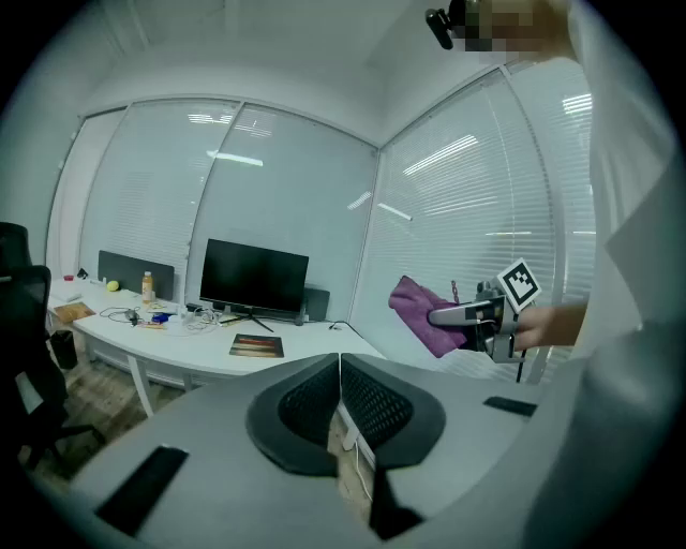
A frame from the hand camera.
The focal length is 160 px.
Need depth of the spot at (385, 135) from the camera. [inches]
46.0
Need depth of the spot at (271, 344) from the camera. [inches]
28.6
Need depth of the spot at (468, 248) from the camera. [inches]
21.9
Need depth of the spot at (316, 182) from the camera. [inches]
43.9
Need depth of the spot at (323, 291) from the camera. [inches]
46.1
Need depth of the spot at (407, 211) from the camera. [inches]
35.7
